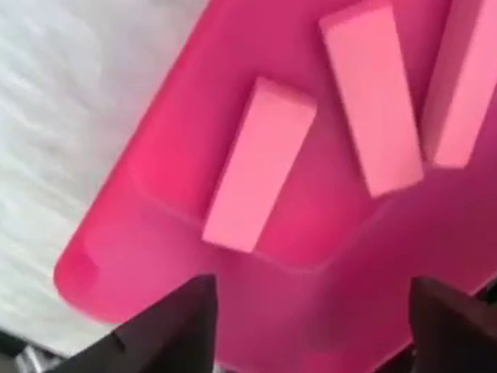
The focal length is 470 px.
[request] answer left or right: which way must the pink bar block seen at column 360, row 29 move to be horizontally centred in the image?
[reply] Left
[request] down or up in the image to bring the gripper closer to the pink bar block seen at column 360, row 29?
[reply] Up
